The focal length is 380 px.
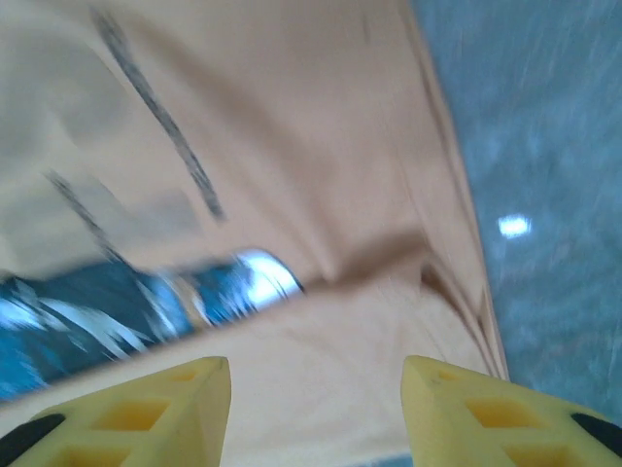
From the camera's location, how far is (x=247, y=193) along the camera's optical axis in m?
0.157

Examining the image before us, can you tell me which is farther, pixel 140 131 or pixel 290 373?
pixel 290 373

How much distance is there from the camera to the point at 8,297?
7.83 inches

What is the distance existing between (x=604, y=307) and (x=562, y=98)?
3.63 inches

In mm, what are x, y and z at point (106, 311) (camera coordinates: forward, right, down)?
(195, -108, 42)

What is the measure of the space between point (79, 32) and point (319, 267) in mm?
128

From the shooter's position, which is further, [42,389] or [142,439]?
[42,389]

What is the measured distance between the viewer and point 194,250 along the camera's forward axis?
0.172 metres

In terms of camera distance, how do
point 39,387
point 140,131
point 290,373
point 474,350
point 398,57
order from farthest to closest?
point 39,387 → point 290,373 → point 474,350 → point 140,131 → point 398,57

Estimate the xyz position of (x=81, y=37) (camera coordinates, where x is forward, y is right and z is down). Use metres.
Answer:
(0.138, -0.086, -0.071)

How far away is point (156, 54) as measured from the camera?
13.8 centimetres

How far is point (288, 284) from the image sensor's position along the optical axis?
17.4 centimetres

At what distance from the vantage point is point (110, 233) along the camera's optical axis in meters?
0.173

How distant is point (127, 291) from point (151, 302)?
0.041ft

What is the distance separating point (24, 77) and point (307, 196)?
0.393ft

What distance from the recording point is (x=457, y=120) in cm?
13.5

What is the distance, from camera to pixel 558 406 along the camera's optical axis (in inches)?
2.58

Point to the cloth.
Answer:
(293, 117)
